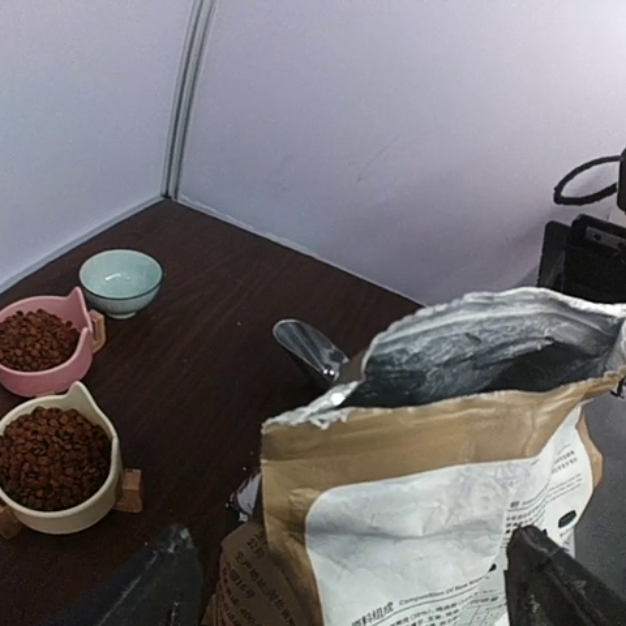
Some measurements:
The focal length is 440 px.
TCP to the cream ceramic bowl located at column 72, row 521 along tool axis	5.0 inches
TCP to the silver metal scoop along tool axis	15.8 inches
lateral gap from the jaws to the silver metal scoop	1.9 inches to the left
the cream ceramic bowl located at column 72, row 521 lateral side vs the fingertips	Left
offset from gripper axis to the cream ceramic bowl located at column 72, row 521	8.9 inches to the left / 6.8 inches down
